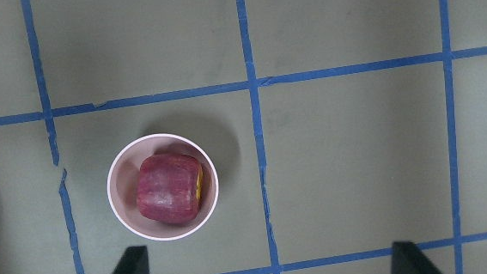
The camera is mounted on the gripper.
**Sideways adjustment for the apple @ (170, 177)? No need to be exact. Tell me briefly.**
For the apple @ (170, 177): 8 centimetres to the left.

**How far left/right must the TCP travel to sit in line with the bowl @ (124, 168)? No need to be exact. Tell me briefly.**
Just about 14 centimetres to the left.

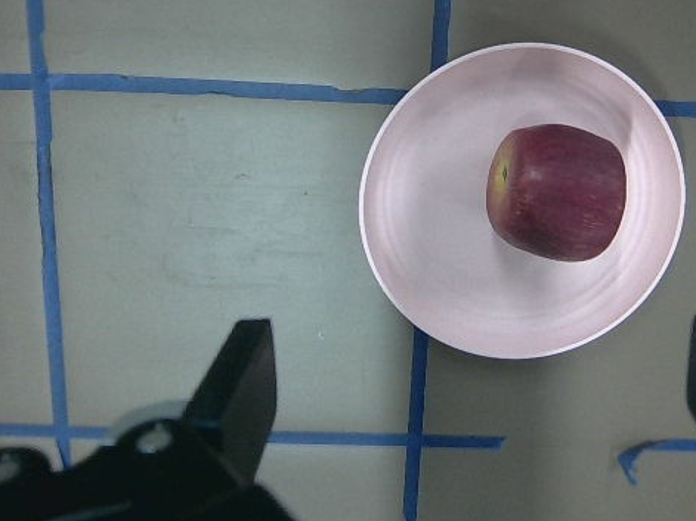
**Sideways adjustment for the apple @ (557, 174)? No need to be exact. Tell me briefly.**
For the apple @ (557, 174): 5 centimetres to the right.

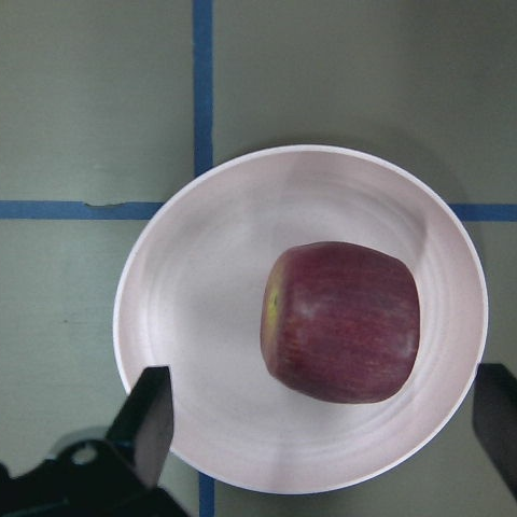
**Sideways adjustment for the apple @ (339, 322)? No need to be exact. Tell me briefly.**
For the apple @ (339, 322): 1 centimetre to the right.

